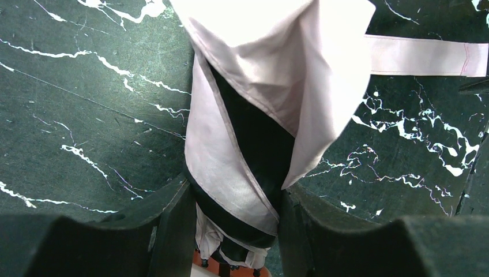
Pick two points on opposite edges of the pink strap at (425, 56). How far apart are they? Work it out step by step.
Actual size: about 3.0 cm
Edge pixels: (424, 75), (427, 39)
Size in pixels = sqrt((427 - 424)^2 + (75 - 39)^2) = 36 px
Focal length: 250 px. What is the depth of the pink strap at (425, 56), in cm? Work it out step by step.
Distance = focal length * actual size / size in pixels = 250 * 3.0 / 36 = 20.8 cm
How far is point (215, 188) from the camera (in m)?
0.12
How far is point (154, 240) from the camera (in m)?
0.07
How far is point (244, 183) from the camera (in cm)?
11.3
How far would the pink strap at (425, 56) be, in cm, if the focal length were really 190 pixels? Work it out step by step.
Distance = focal length * actual size / size in pixels = 190 * 3.0 / 36 = 15.8 cm
